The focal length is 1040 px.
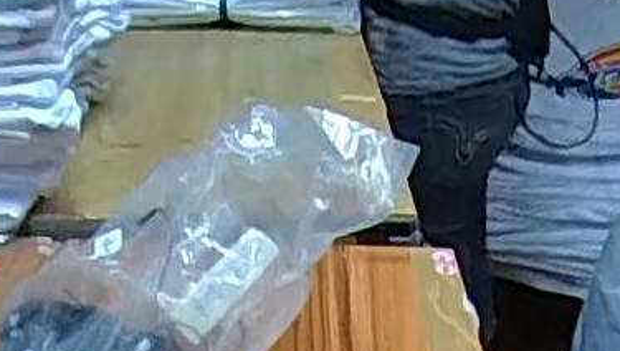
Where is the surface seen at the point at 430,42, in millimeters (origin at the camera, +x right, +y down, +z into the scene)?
(145, -161, 1274)

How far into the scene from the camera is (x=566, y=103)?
167.2cm

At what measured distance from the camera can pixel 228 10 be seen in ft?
4.157

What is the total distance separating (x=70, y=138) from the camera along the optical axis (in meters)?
0.732

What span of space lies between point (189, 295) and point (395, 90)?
740 millimetres

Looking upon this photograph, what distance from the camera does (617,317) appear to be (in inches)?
33.85

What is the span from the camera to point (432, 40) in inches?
50.09

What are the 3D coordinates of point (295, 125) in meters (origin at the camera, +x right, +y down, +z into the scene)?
(-0.008, -0.028, 0.571)

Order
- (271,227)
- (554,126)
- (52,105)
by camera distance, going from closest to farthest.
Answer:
(271,227)
(52,105)
(554,126)

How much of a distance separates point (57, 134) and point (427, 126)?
0.662 metres

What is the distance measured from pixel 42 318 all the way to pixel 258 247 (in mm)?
135

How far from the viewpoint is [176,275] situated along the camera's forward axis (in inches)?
22.85

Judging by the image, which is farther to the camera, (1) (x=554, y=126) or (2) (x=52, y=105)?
(1) (x=554, y=126)

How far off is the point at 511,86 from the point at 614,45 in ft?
1.984

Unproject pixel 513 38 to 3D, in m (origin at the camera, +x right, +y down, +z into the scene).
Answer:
(0.261, -0.175, 1.360)

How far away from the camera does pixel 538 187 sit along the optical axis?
178.6 centimetres

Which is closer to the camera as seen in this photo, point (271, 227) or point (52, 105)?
point (271, 227)

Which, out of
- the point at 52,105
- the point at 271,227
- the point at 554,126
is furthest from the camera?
the point at 554,126

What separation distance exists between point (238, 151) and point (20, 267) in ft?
0.898

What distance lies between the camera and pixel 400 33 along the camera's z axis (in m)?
1.292

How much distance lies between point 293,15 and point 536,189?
0.717m

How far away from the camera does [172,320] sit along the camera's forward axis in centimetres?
59.3
